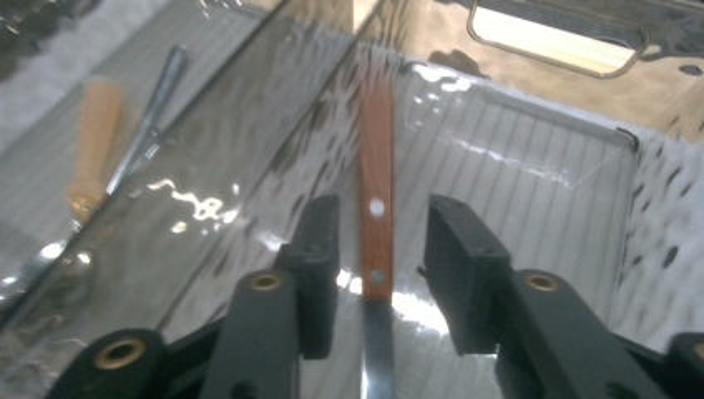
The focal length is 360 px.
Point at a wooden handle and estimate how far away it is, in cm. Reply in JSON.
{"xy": [102, 107], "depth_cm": 20.7}
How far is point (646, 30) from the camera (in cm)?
16.7
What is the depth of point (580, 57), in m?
0.190
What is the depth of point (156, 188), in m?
0.131
